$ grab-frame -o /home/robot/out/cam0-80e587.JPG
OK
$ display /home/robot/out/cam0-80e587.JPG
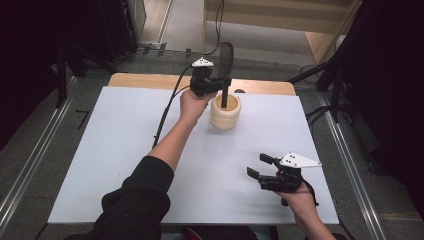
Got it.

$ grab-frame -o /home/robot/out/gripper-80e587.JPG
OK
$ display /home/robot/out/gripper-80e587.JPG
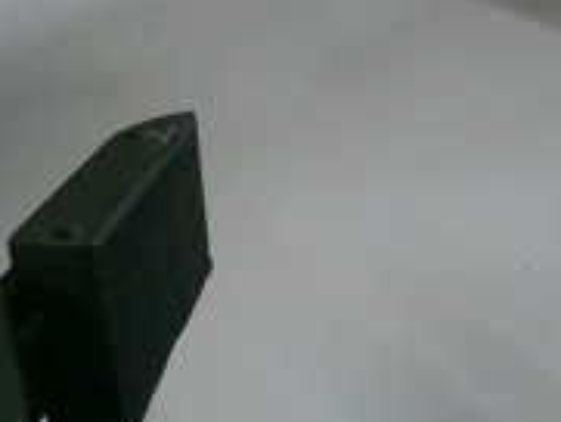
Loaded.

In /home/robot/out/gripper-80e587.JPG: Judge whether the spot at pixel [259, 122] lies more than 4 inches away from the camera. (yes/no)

yes

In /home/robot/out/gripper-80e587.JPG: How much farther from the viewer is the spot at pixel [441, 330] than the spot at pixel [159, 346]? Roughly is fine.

3 inches

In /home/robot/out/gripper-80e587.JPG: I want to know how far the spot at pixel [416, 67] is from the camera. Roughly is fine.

10 inches

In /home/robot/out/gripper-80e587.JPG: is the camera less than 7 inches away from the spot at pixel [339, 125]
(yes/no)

no

